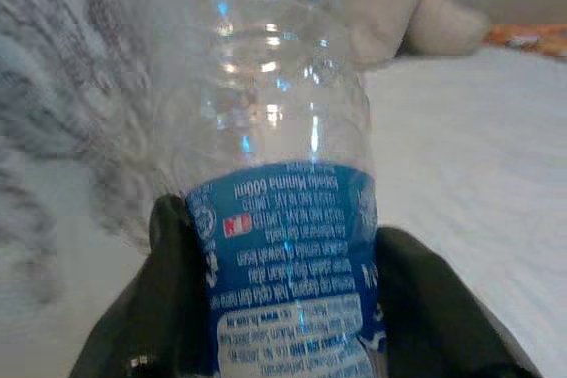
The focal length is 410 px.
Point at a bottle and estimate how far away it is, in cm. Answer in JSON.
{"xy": [261, 127], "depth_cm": 8.7}
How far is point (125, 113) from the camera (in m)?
0.26
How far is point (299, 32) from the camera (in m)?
0.10
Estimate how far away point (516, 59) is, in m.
0.94
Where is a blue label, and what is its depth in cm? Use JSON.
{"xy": [285, 229], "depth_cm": 7.5}
